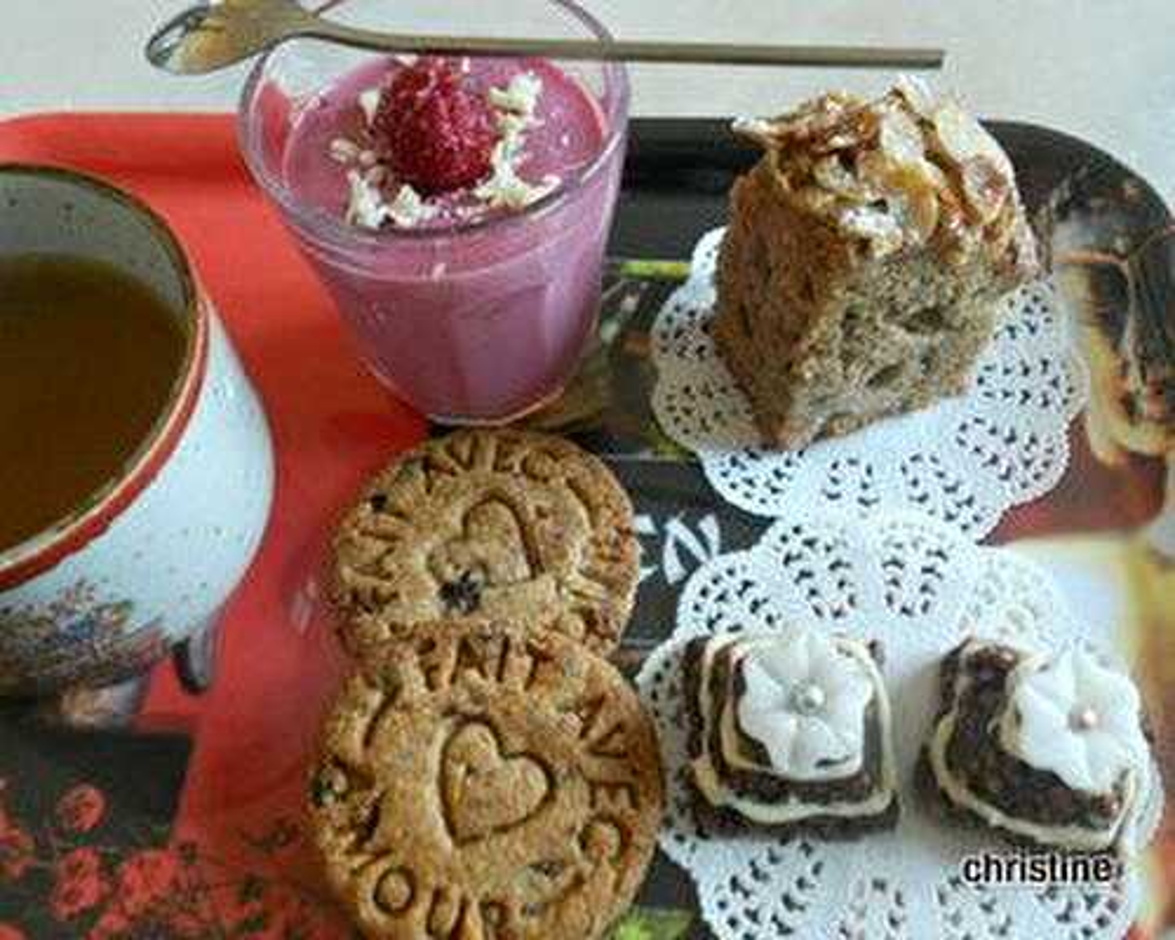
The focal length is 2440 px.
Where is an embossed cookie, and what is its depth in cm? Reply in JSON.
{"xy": [489, 541], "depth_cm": 47.4}
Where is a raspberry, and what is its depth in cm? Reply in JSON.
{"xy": [435, 128], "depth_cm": 44.8}
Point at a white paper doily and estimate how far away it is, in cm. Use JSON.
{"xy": [898, 450], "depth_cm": 48.9}
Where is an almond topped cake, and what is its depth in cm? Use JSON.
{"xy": [865, 259], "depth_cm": 44.0}
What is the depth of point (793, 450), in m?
0.490
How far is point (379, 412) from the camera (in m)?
0.505
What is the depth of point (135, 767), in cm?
46.0
